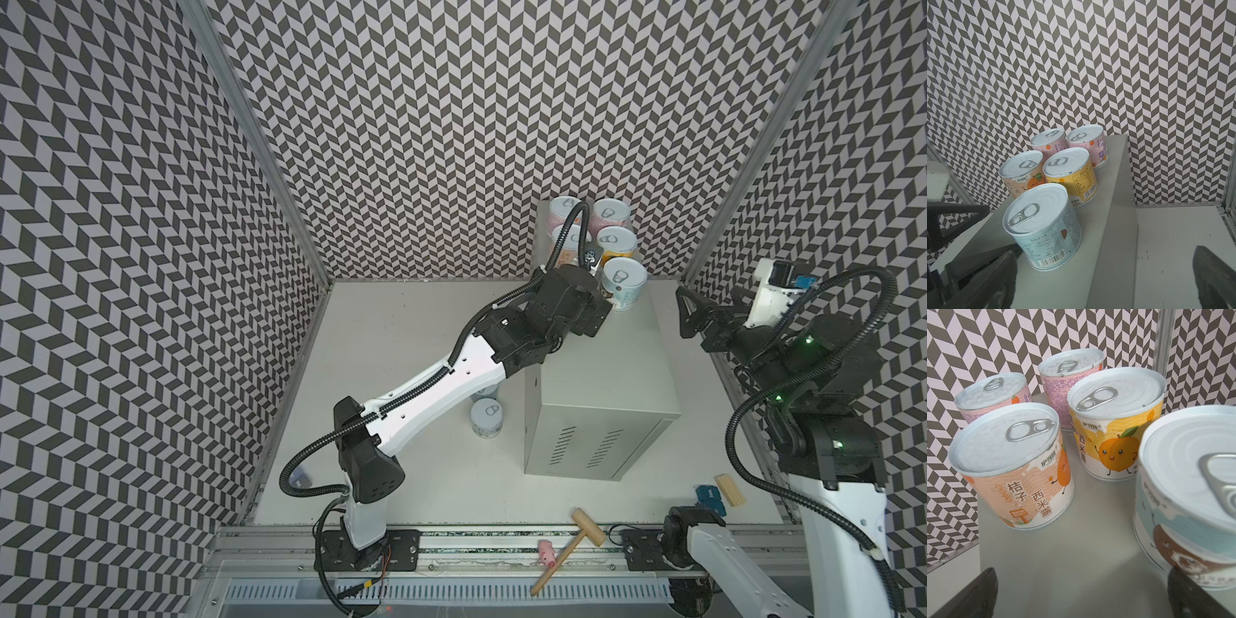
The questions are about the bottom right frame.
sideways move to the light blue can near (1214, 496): 2 in right
